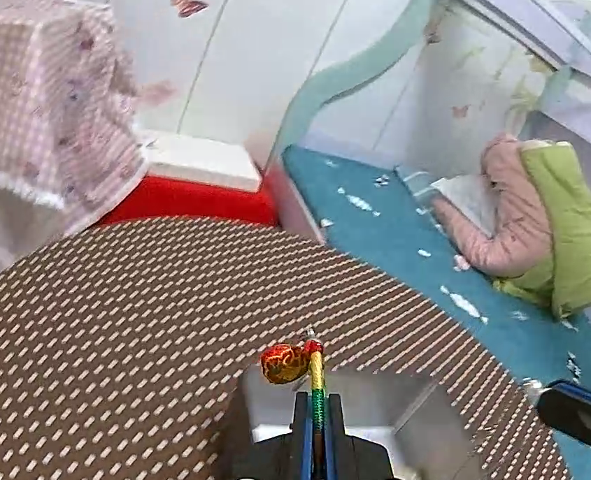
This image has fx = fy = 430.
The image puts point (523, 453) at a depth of 33.2cm.
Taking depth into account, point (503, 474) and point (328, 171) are 135.9cm apart.
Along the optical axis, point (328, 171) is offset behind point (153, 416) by 132.9cm.
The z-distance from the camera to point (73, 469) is 19.9cm.
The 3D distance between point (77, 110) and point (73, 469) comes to 107.9cm.
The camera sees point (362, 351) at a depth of 38.5cm.
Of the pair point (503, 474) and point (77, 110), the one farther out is point (77, 110).
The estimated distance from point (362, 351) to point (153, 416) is 20.5cm.
